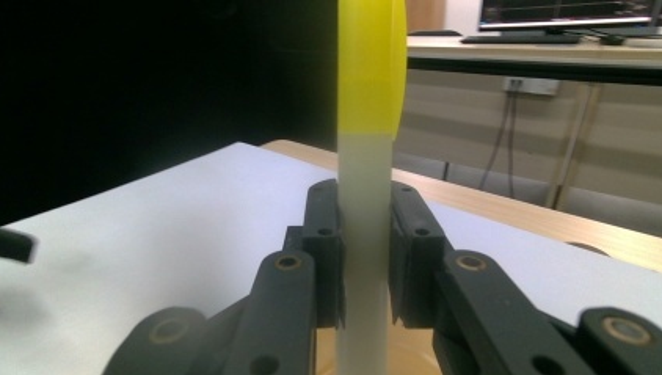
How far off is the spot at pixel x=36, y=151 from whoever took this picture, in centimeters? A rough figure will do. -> roughly 87 centimeters
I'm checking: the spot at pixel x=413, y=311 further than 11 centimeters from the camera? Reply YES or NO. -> NO
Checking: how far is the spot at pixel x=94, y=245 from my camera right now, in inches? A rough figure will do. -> roughly 15 inches
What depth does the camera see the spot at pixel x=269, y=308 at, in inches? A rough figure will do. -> roughly 2 inches
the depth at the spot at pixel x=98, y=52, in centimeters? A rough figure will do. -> roughly 94 centimeters
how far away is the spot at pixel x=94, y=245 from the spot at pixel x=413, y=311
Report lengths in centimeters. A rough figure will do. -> roughly 41 centimeters
